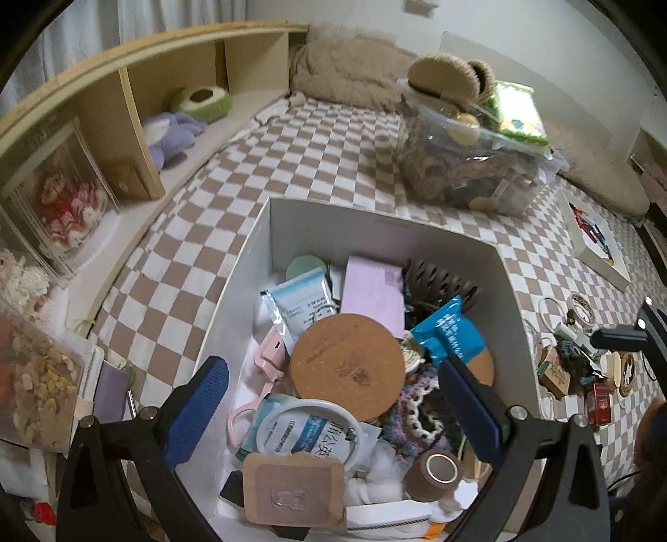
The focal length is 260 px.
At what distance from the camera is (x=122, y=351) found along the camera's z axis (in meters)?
0.23

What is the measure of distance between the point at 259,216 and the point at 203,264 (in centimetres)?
14.8

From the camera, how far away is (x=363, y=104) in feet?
2.33

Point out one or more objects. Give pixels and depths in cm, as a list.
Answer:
- checkered cloth (325,154): 51.3 cm
- round cork coaster (347,367): 20.1 cm
- white rectangular box (459,246): 25.8 cm

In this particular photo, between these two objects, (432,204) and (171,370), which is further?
(432,204)

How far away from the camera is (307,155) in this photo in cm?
50.3

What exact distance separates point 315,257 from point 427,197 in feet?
1.02

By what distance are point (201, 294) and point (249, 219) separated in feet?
0.48

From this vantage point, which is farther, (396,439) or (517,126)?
(517,126)

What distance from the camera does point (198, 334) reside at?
26.1cm

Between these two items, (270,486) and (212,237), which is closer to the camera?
(270,486)

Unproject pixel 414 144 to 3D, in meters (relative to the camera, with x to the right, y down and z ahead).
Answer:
(0.161, -0.273, 0.421)

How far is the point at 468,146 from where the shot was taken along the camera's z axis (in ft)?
1.16

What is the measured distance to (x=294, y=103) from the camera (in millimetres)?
651

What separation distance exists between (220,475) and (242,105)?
88.0cm

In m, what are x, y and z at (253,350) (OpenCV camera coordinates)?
(-0.083, 0.069, 0.261)

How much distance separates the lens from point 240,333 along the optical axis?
0.728 feet

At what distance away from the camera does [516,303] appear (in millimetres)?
203
